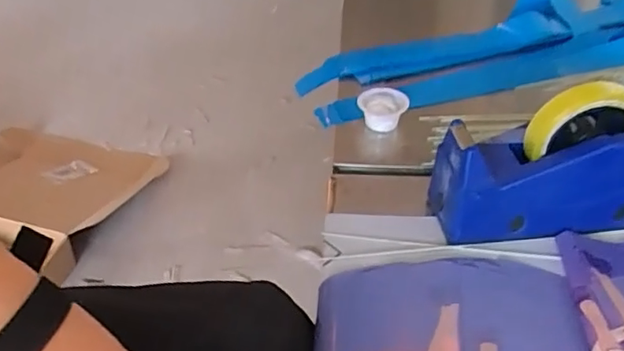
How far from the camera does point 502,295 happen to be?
18.12 inches

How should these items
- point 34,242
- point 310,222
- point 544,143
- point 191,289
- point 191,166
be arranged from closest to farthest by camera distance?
point 34,242
point 191,289
point 544,143
point 310,222
point 191,166

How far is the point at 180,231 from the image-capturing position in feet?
3.921

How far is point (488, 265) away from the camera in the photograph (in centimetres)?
48.8

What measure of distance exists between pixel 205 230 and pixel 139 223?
0.140 metres

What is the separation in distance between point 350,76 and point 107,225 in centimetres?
70.8

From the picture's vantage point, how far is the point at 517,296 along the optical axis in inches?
18.04

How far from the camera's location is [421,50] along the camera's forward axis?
2.339 feet

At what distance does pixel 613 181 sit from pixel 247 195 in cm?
87.5

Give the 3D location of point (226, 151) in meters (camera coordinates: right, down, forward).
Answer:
(-0.207, -0.060, 1.369)

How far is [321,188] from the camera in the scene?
1209 millimetres

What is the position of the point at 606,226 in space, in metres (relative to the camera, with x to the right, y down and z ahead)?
(0.253, 0.043, 0.505)

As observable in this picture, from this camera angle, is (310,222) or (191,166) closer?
(310,222)

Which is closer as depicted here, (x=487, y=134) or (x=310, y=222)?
(x=487, y=134)

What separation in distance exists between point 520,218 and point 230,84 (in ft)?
3.900

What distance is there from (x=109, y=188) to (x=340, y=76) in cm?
73.3

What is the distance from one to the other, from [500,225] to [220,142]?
0.974m

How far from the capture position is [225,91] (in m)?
1.537

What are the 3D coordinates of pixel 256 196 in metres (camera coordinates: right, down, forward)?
(-0.122, 0.045, 1.251)

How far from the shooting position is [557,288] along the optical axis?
45.8 centimetres

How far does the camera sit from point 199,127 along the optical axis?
1381 millimetres

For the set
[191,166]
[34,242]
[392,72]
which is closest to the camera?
[34,242]

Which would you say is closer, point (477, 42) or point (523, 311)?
point (523, 311)
